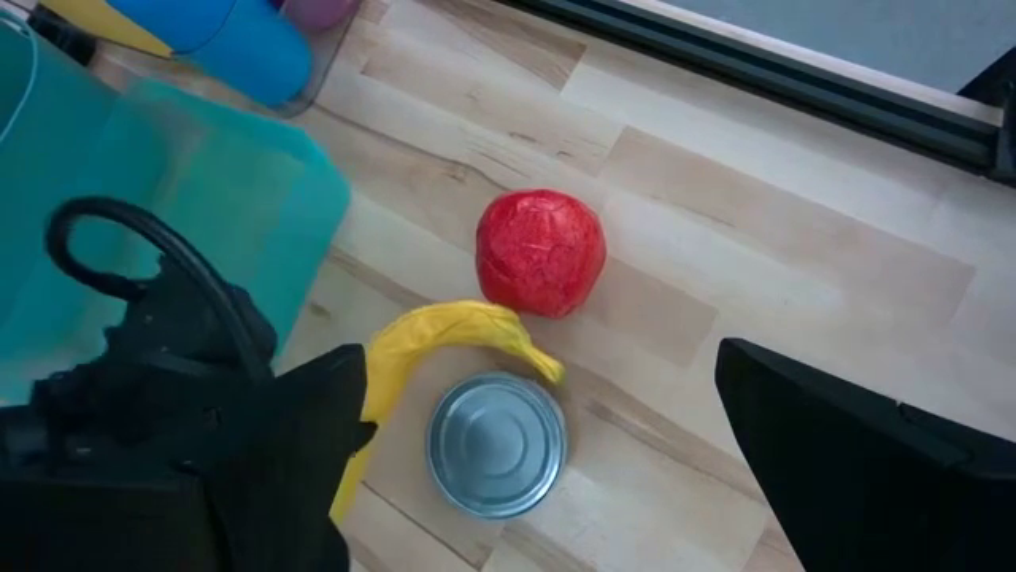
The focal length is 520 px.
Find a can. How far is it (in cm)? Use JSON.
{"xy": [496, 431], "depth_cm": 31.2}
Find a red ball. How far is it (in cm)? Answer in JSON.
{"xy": [542, 245], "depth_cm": 27.9}
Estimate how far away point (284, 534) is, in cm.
7.5
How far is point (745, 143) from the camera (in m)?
0.337
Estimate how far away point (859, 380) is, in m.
0.296
